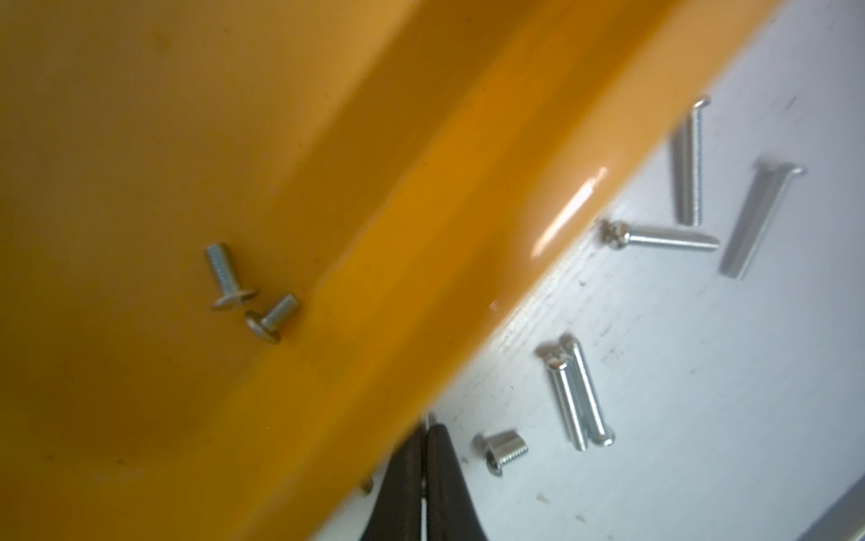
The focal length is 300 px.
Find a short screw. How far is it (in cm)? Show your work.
Position in the image: (623, 233)
Edge pixels: (603, 234), (715, 237)
Span in the image = √((715 - 603)² + (237 - 234)²) = 112 px
Actual span ≈ 3.4 cm
Distance from the camera = focal length · actual span / span in the image = 300 · 3.4 / 112 = 9.1 cm
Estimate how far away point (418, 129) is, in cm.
7.9
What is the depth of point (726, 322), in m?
0.10
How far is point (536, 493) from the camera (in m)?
0.10
